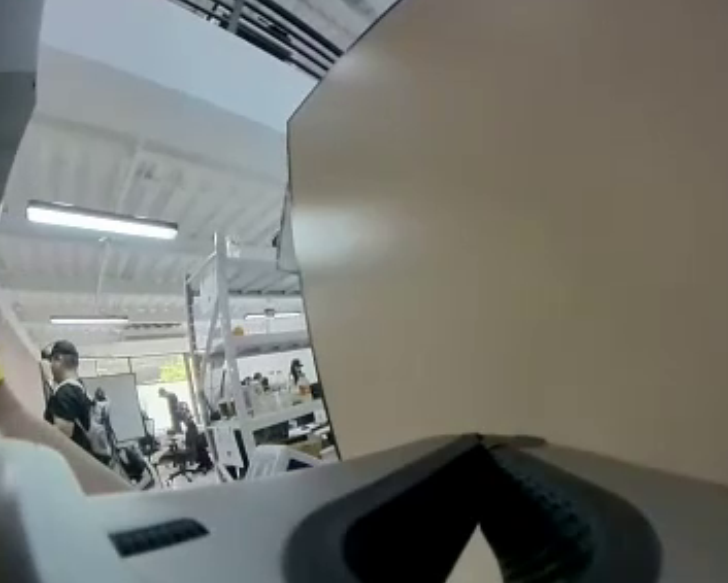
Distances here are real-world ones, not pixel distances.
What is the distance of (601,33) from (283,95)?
6.881 feet

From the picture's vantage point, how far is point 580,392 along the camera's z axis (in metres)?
0.254

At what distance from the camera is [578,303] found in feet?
0.838

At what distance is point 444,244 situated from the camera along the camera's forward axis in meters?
0.387

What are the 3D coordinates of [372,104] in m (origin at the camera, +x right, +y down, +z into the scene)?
(-0.003, -0.323, 0.505)

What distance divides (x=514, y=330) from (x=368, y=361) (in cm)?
26.6

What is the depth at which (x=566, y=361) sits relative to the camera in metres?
0.267

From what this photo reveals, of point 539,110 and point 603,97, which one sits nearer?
point 603,97

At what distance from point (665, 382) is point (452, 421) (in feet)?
0.868

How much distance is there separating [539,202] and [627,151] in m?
0.107

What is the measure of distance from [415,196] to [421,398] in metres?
0.286

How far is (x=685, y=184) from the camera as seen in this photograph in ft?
0.548

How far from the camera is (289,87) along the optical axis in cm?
195.3

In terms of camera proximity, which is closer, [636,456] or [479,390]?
[636,456]

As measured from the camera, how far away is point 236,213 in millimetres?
2614

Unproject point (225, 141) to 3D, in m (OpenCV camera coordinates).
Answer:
(-0.856, -0.855, 1.799)

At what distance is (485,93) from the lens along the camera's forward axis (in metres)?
0.333

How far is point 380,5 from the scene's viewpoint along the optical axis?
2.826 metres

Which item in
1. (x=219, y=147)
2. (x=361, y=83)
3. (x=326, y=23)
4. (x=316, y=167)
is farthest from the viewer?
(x=326, y=23)

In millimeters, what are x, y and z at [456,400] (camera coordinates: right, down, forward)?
(113, 143, 379)

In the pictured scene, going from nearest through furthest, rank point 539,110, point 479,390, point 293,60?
1. point 539,110
2. point 479,390
3. point 293,60

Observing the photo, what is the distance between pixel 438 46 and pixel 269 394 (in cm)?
171.3

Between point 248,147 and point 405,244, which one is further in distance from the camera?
point 248,147
